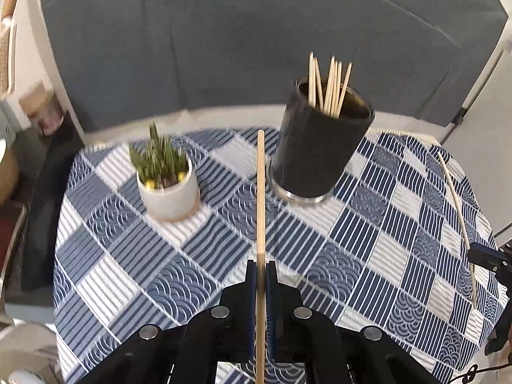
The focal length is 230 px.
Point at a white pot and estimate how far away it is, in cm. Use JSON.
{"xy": [173, 203], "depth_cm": 26.6}
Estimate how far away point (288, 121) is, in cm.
26.8
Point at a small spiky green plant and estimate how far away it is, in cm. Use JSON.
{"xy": [161, 164], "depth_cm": 23.6}
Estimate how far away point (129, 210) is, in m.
0.302
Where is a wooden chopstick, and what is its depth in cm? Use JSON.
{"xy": [260, 357], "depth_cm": 10.6}
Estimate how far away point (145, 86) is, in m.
0.339
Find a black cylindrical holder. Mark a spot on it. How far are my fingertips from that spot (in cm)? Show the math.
Where the fingertips would meet: at (257, 271), depth ≈ 13.1 cm
Black cylindrical holder: at (315, 146), depth ≈ 25.6 cm
Forward = object depth − fingertip depth = 25.6 − 13.1 = 12.5 cm
Right of the fingertips ≈ 6.8 cm
Down from the fingertips ≈ -11.1 cm
Total distance = √(forward² + right² + down²) = √(12.5² + 6.8² + (-11.1)²) = 18.0 cm
